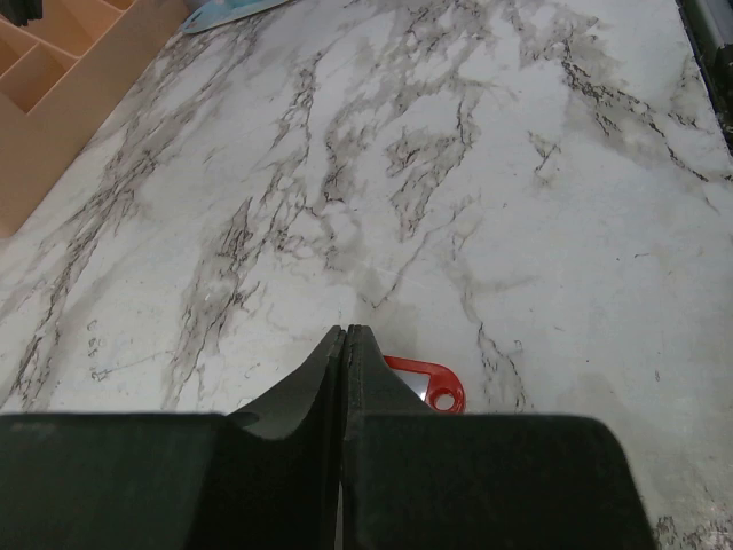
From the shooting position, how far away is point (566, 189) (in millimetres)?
168

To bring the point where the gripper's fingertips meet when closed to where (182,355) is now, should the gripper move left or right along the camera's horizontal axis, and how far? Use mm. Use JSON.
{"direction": "left", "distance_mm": 72}

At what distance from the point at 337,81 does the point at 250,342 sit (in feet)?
0.596

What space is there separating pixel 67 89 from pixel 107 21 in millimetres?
112

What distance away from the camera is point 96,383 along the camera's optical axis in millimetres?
196

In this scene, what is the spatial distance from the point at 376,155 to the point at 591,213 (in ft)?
0.346

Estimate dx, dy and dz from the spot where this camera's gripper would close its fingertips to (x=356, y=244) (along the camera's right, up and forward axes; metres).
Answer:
(0.001, 0.034, 0.041)

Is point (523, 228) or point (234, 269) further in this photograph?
point (234, 269)

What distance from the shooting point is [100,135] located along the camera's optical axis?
0.369 m

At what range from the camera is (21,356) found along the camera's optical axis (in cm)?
22.8

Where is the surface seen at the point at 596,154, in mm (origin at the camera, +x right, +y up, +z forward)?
(87, 49, 173)

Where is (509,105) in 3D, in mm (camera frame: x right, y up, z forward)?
(64, 81, 208)

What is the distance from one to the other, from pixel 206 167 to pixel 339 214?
117 millimetres

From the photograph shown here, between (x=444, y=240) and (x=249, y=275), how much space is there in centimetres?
8.9

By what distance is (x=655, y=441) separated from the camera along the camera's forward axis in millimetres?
112

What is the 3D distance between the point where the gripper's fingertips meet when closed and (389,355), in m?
0.016

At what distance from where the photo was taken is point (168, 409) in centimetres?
17.3

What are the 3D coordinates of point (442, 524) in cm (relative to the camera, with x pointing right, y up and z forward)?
(0.5, -1.6, 2.9)

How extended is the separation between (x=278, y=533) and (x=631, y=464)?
0.098 meters

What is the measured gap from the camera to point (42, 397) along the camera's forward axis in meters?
0.204

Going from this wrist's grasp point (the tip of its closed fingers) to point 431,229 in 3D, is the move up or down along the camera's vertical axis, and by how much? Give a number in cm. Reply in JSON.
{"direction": "up", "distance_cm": 3.9}

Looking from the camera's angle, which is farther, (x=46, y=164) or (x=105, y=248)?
(x=46, y=164)

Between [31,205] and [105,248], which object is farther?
[31,205]

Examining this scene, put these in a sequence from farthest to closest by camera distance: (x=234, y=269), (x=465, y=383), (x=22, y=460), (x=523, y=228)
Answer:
(x=234, y=269) > (x=523, y=228) > (x=465, y=383) > (x=22, y=460)

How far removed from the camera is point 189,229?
24.1 cm

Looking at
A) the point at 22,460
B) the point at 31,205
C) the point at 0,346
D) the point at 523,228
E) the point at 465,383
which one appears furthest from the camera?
the point at 31,205

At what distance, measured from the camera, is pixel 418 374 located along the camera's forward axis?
143 millimetres
